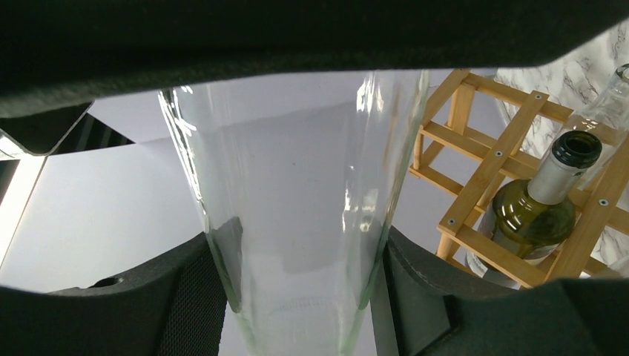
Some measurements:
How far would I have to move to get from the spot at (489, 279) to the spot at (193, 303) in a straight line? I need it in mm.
415 mm or so.
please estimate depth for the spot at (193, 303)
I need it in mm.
Roughly 85 mm.
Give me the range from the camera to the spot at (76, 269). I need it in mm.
752 mm or so.
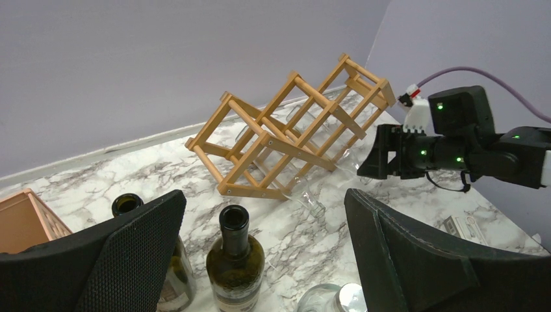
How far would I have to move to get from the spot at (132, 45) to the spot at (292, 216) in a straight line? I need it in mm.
478 mm or so.
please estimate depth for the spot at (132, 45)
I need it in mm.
Roughly 553 mm.
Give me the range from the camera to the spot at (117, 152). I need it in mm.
679 mm or so.
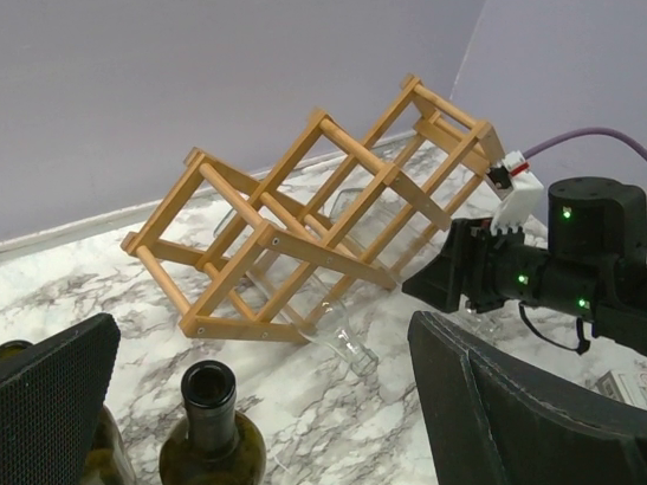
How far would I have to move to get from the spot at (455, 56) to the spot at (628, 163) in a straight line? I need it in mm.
344 mm or so.
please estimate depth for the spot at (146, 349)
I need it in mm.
Roughly 592 mm.
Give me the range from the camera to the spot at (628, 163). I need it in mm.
771 mm or so.
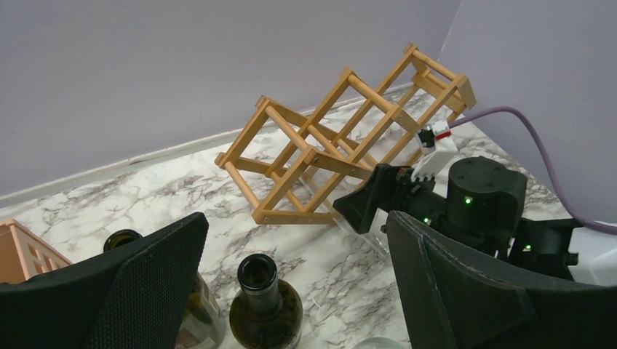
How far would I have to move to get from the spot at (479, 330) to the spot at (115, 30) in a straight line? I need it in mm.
598 mm or so.
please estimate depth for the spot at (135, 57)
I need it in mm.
Roughly 528 mm.
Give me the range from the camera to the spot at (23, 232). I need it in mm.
271 mm or so.
